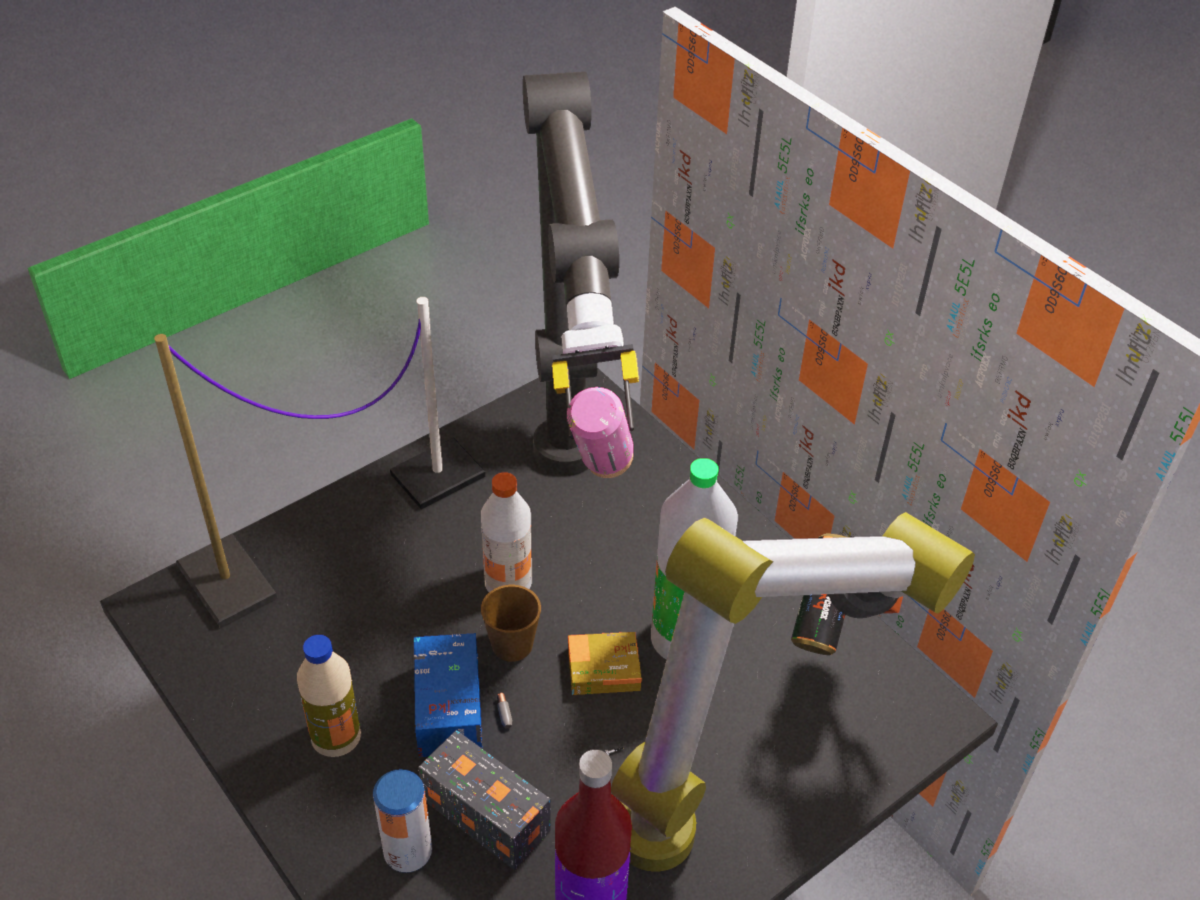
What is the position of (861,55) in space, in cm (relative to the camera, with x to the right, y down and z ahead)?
(45.6, -68.8, 244.0)

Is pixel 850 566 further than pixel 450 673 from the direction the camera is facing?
No

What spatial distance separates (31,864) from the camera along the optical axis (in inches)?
85.67

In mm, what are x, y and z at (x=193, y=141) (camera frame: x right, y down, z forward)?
(-1027, -780, 3534)

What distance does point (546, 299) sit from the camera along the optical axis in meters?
1.791

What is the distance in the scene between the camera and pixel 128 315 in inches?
114.99

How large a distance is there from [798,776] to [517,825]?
0.346 m

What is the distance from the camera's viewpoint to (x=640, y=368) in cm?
299.0

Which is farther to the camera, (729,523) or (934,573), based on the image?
(729,523)

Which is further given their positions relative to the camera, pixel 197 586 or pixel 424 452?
pixel 424 452

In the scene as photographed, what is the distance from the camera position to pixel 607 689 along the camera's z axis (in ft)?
5.579

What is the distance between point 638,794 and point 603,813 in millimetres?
149

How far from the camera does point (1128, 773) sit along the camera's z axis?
2.333 meters

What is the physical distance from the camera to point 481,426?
2017mm

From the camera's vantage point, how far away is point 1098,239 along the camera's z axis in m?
3.339

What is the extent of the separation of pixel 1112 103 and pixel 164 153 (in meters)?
2.485

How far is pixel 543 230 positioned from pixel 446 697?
58.4 centimetres
